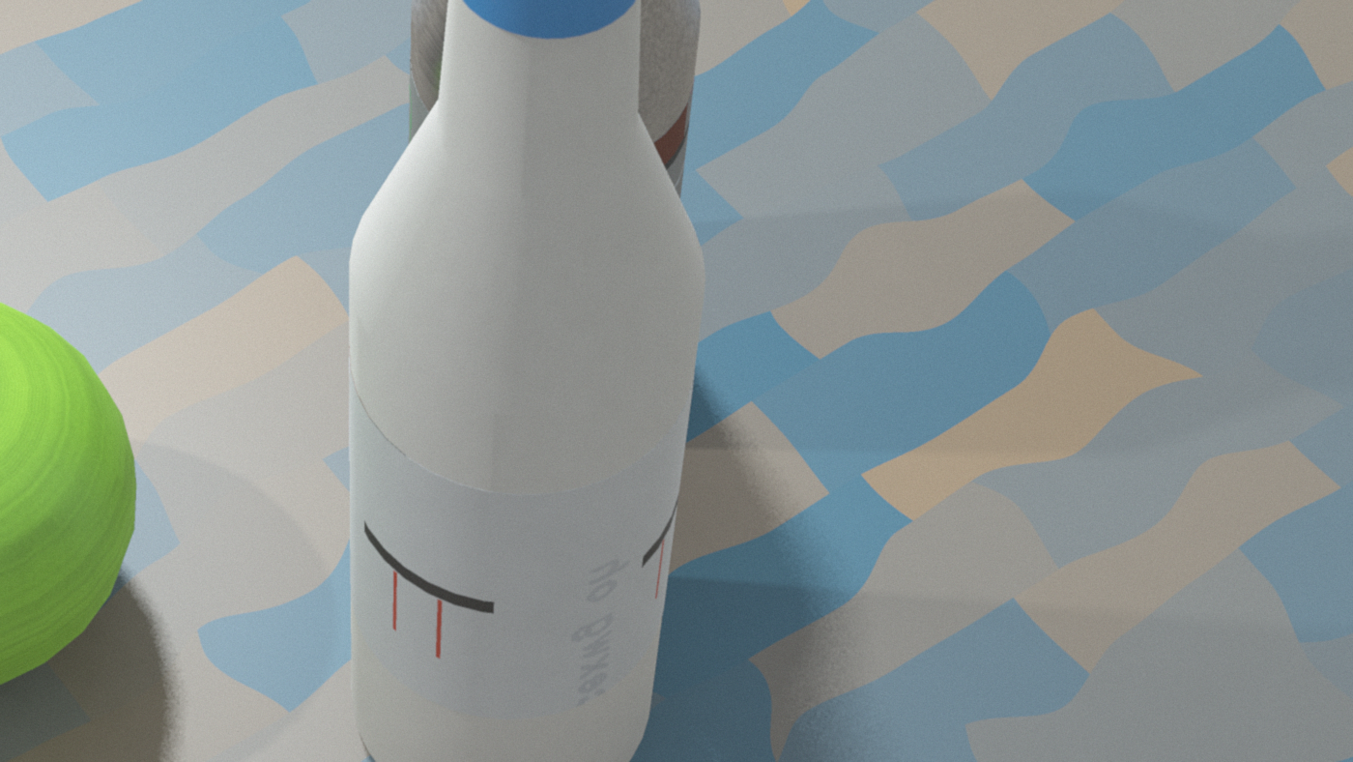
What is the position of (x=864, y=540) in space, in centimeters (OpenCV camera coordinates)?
(3.9, 3.3, 72.8)

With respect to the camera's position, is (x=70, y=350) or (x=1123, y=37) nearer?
(x=70, y=350)

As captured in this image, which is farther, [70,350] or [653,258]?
[70,350]

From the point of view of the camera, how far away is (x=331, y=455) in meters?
0.730

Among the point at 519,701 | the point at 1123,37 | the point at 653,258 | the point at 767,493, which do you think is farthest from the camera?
the point at 1123,37

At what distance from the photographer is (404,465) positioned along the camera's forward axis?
1.953ft

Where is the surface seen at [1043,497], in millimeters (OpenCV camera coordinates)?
(77, 25, 737)

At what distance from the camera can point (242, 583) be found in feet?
2.331

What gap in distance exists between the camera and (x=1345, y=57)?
2.677ft

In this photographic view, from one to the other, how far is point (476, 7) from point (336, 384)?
23.3 cm

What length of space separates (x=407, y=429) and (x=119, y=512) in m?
0.102

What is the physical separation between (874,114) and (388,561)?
21.7 centimetres

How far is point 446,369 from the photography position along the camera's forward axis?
1.867 feet

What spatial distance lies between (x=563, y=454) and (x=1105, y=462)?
196 millimetres

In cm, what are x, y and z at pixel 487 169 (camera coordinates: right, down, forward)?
(-2.9, -3.3, 54.5)

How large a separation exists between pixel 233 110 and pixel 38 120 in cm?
4.3

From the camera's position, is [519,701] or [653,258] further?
[519,701]

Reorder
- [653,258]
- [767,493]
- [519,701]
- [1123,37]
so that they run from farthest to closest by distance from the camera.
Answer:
[1123,37] > [767,493] > [519,701] > [653,258]

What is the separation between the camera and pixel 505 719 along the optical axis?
65.1 cm

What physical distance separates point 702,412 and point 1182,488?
0.338 ft

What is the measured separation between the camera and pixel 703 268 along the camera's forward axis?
0.590 metres

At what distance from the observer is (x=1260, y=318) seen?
2.524 feet

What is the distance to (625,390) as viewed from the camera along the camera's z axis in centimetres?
57.5
